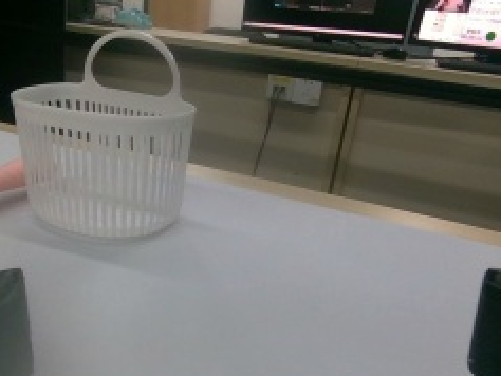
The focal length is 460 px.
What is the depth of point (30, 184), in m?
0.350
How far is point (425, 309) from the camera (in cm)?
29.4
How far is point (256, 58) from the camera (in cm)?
144.5
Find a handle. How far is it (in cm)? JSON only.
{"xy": [123, 34], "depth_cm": 35.8}
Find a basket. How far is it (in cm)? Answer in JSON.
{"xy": [104, 136], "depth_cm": 30.1}
